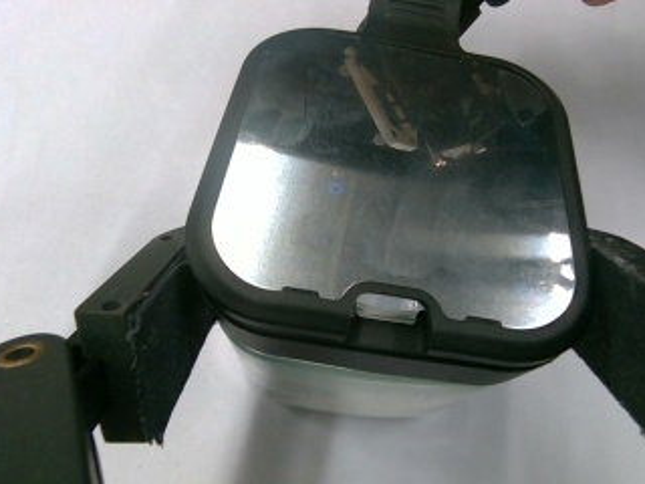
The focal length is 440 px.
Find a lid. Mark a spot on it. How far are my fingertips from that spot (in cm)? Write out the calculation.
Where the fingertips would meet: at (377, 249), depth ≈ 11.2 cm
Lid: at (388, 204), depth ≈ 8.0 cm
Ahead = object depth − fingertip depth = 8.0 − 11.2 = -3.2 cm
Right of the fingertips ≈ -0.1 cm
Down from the fingertips ≈ -0.9 cm
Total distance = √(ahead² + right² + down²) = √((-3.2)² + (-0.1)² + (-0.9)²) = 3.3 cm
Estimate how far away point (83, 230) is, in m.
0.169
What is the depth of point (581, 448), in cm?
14.7
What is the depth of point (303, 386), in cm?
9.8
